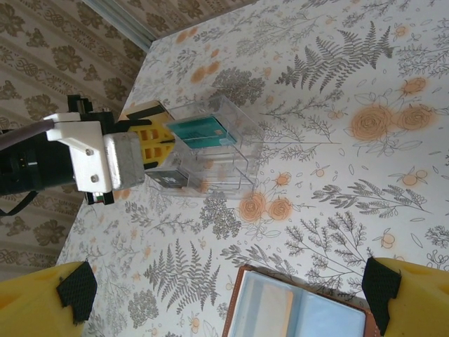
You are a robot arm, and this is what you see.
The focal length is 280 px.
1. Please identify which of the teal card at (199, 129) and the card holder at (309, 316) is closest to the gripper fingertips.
The card holder.
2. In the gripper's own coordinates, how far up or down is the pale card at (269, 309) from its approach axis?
0.184 m down.
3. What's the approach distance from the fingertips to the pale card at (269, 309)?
0.127 m.
